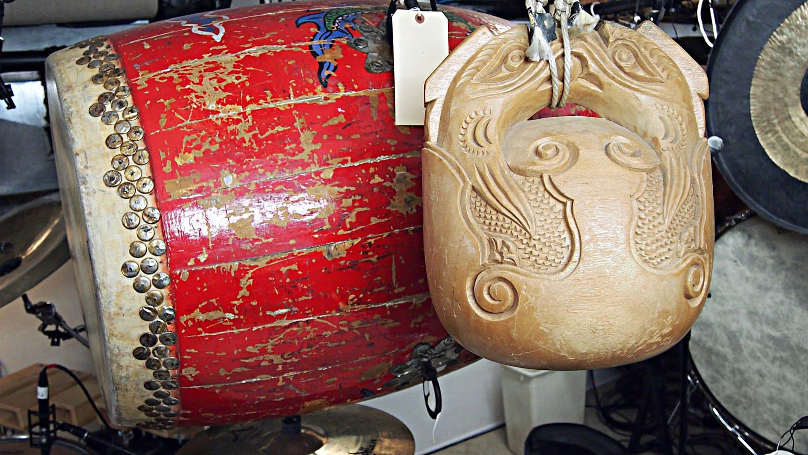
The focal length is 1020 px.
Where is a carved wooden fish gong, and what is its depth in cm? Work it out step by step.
Location: (568, 200)
Opposite edges: (563, 367), (573, 37)
Size in pixels = √((573 − 563)² + (367 − 37)²) = 330 px
Physical size ≈ 30.9 cm
Depth = focal length × physical size ÷ size in pixels = 1020 × 30.9 ÷ 330 = 95.5 cm
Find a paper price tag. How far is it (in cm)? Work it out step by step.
Location: (416, 59)
Opposite edges: (406, 124), (423, 11)
Size in pixels = √((423 − 406)² + (124 − 11)²) = 114 px
Physical size ≈ 12.2 cm
Depth = focal length × physical size ÷ size in pixels = 1020 × 12.2 ÷ 114 = 109.2 cm
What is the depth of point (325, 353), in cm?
110.1
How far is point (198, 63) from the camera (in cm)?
108.3
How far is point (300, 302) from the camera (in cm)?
106.8
